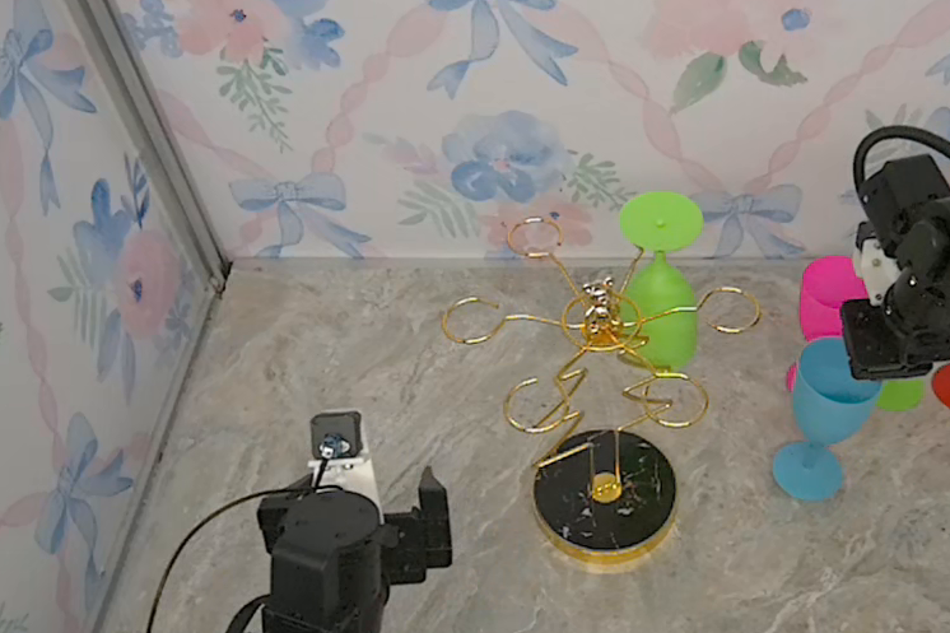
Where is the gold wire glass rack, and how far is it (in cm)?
(605, 496), 99.9 cm
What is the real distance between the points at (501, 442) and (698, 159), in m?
0.414
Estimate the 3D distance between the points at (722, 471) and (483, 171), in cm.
46.7
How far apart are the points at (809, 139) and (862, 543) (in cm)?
47.4
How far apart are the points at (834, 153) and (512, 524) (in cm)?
57.9
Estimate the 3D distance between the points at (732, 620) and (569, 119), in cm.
58.6
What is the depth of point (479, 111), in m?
1.094
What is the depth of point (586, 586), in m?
0.955
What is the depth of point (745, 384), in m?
1.119
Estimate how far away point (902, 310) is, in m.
0.765
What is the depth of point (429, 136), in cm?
111.9
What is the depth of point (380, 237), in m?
1.246
